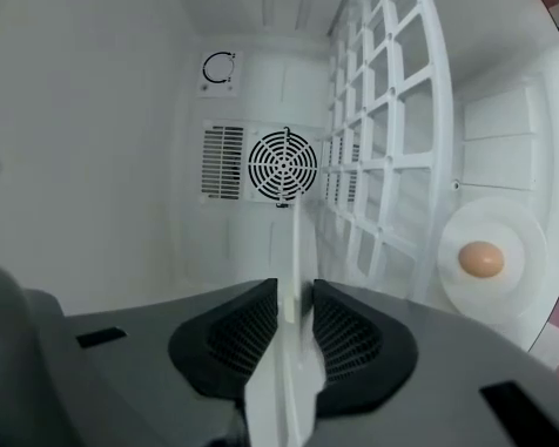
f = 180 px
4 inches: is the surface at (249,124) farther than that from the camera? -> yes
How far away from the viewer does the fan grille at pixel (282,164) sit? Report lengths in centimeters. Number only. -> 18.7
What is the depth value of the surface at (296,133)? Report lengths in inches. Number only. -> 7.1
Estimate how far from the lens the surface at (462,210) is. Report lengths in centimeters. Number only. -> 17.0
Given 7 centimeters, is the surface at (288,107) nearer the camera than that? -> no
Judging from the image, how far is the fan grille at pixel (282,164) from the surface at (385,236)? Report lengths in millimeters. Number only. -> 133
